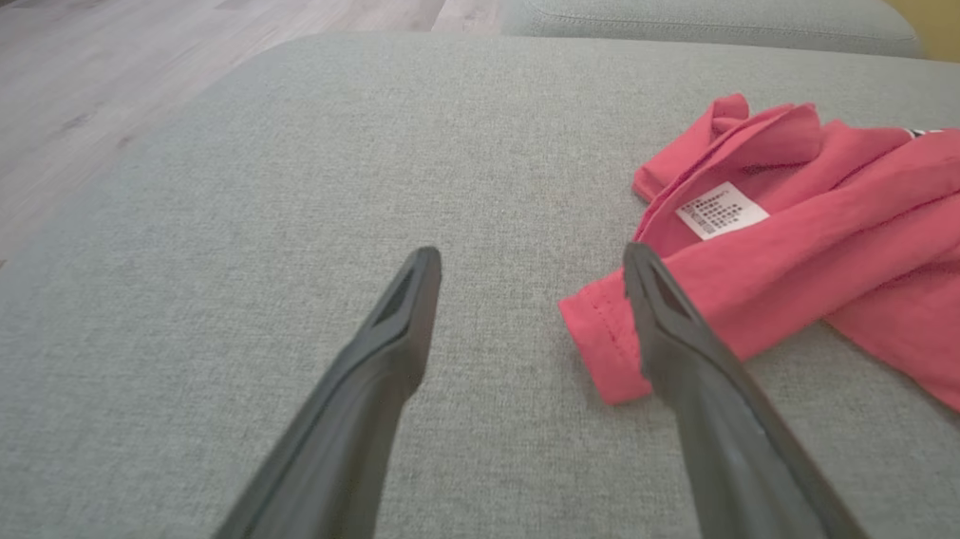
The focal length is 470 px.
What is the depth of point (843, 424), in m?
0.154
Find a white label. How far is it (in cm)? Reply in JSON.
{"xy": [722, 211], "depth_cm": 18.0}
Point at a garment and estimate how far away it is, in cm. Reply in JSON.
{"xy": [945, 242], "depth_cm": 15.6}
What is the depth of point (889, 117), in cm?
29.0
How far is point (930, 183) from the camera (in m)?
0.169
